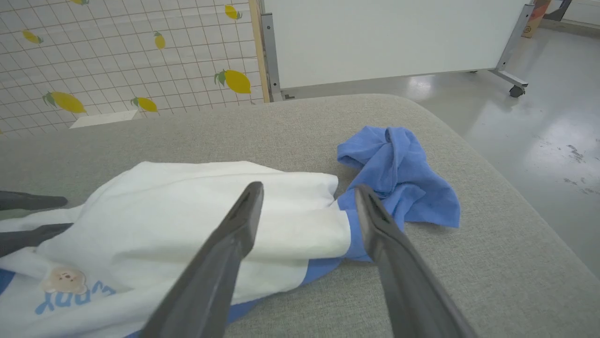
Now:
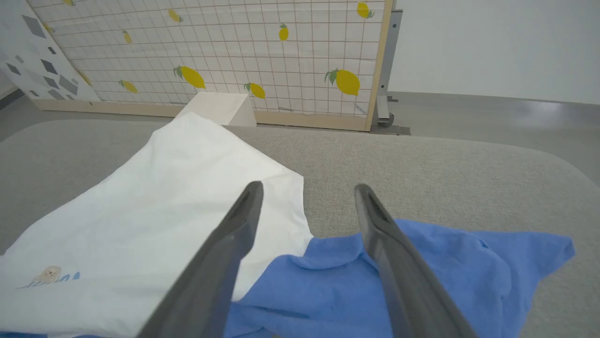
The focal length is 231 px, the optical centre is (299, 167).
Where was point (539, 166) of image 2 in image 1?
[374, 100]
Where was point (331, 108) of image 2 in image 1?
[229, 110]
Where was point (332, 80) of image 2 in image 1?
[222, 82]
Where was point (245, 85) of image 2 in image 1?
[132, 101]
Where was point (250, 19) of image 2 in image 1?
[120, 31]
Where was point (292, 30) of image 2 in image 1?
[168, 37]
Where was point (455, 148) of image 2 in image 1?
[310, 100]
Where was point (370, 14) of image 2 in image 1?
[239, 15]
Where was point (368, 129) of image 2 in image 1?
hidden
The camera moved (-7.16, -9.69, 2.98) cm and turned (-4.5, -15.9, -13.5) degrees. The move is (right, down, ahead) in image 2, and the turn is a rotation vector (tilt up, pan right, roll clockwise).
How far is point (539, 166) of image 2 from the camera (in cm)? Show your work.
In image 1: (374, 100)
Lens distortion: too large to triangulate
Depth ≈ 30.5 cm
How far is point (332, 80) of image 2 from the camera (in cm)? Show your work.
In image 1: (222, 82)
Lens distortion: small
Corrected for the turn = (222, 82) rotated by (4.5, 15.9, 13.5) degrees = (310, 56)
Parallax in y = 56 − 80 = -24 px
Pixels from centre = 56 − 167 = -111 px
Depth = (focal length × move down − pixels from centre × move ahead) ÷ parallax = (231 × (-9.69) − (-111) × 2.98) ÷ (-24) = (-2238.39 − (-330.78)) ÷ (-24) = -1907.61 ÷ (-24) = 79.5 cm
